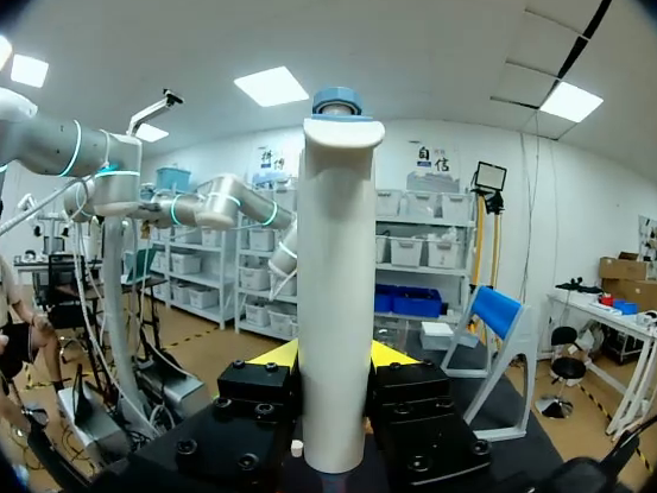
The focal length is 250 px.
Say whether point <188, 198> is located less than 1.5 m from the camera that shot this. -> yep
Report the depth value at point <539, 223>. I need it in metres. Reply in plain English. -> Close to 2.1 m.
depth from camera for point <490, 438>
I need it in metres. Reply in plain English. -> Maybe 0.3 m.
